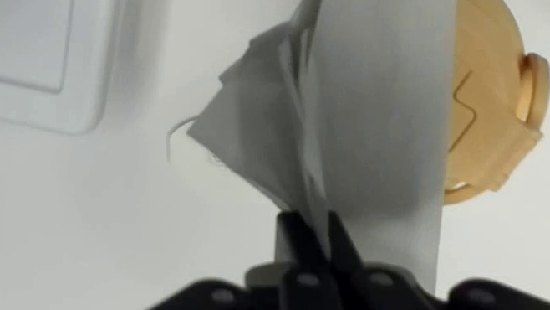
As the crow flies, the spot at pixel 124,131 to the napkin at 381,92 is 34.0cm.
The actual distance between the spot at pixel 77,180 and the spot at pixel 179,284 is close to 12.2cm.
The range from the camera to the spot at pixel 124,131 is 47.6cm.
The distance between the lens and the napkin at 381,92 is 16.9cm.
The camera is separated from the spot at pixel 175,3 by 44.3cm.
A string stretched from the spot at pixel 175,3 to the spot at pixel 40,50 would measure 12.9cm.
The distance separating the spot at pixel 37,55 and the spot at pixel 94,189 is roughly 17.5cm.
